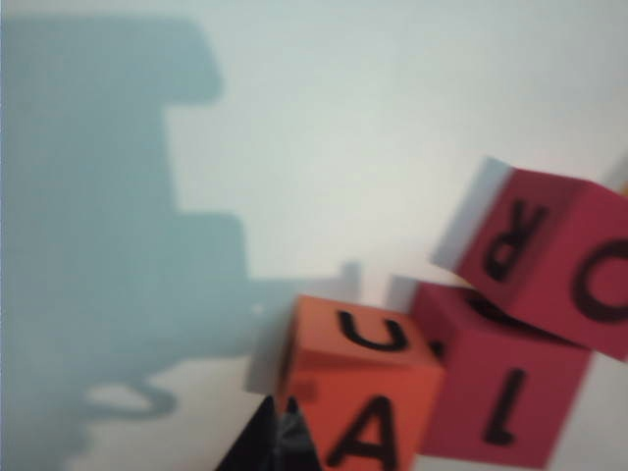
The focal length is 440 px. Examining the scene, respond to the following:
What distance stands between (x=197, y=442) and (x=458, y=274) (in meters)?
0.14

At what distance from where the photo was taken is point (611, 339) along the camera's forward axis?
15.3cm

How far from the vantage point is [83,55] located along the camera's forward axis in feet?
0.56

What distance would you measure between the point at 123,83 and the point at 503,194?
158 millimetres

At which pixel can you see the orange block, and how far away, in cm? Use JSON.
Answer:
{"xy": [359, 377], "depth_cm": 14.6}

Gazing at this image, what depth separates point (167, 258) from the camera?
7.42 inches

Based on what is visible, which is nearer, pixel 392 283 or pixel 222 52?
pixel 222 52

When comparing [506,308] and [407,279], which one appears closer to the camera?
[506,308]

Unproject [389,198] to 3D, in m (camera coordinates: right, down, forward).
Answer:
(0.028, -0.016, 0.188)

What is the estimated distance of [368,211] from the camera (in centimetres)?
18.9

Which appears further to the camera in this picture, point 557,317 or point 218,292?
point 218,292

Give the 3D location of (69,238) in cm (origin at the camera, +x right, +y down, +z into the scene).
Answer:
(-10.4, 0.1, 18.4)

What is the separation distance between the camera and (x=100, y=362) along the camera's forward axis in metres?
0.20

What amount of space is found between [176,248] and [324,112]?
84 mm

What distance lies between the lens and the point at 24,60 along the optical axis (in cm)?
16.9

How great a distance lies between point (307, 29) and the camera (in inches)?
6.77

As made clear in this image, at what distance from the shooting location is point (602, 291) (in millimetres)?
148

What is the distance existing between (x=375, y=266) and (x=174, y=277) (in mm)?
87
